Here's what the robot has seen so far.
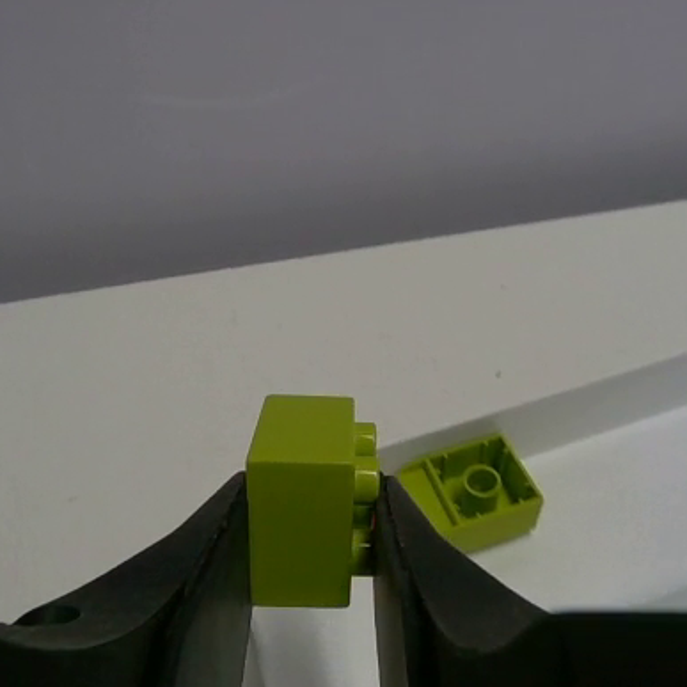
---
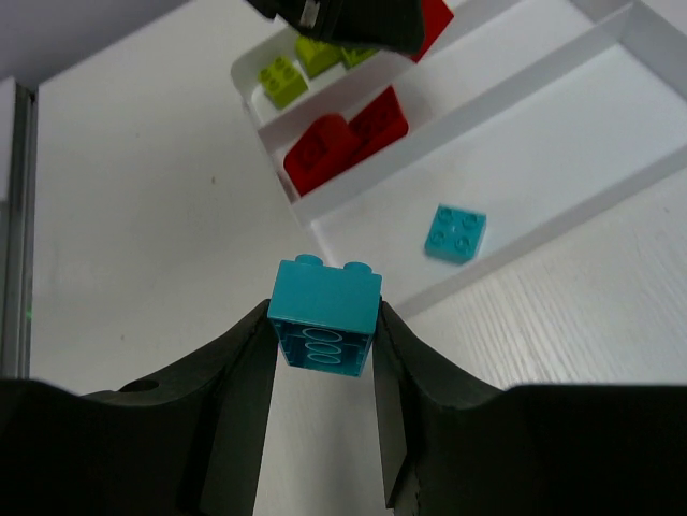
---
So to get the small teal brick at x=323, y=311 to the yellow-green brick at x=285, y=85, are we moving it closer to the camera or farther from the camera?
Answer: Farther.
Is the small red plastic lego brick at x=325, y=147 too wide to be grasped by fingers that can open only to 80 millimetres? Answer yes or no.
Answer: No.
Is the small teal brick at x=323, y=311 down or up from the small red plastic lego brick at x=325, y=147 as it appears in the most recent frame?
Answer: Down.
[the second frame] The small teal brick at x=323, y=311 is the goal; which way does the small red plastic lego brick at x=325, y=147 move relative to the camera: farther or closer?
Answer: Closer.
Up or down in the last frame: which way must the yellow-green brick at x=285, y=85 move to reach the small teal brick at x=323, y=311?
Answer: Down.
